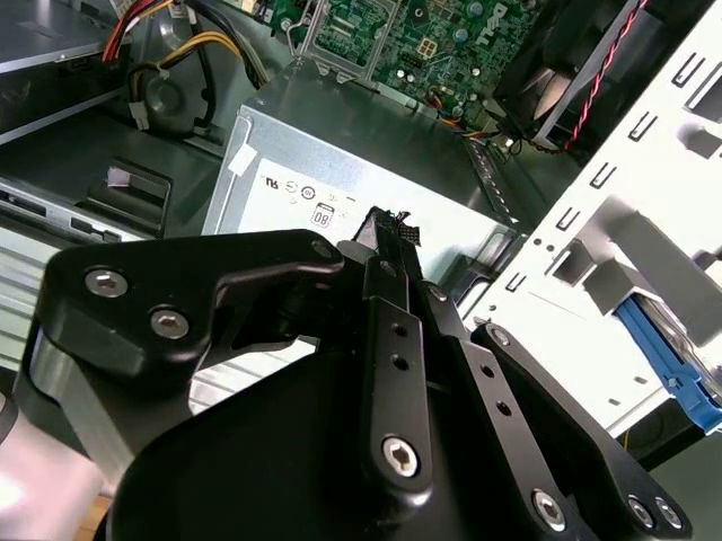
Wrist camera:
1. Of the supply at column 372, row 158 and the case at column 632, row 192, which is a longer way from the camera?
case
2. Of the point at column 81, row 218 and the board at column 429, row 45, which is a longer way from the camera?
board at column 429, row 45
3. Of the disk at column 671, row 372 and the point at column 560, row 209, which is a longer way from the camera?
disk at column 671, row 372
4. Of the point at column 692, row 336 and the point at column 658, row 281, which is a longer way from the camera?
point at column 658, row 281
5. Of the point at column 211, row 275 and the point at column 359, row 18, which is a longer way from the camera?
point at column 359, row 18
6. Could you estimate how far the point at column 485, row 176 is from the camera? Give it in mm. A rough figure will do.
263
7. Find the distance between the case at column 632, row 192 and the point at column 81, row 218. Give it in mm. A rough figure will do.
380
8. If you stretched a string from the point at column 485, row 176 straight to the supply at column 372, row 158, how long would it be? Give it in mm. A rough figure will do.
90
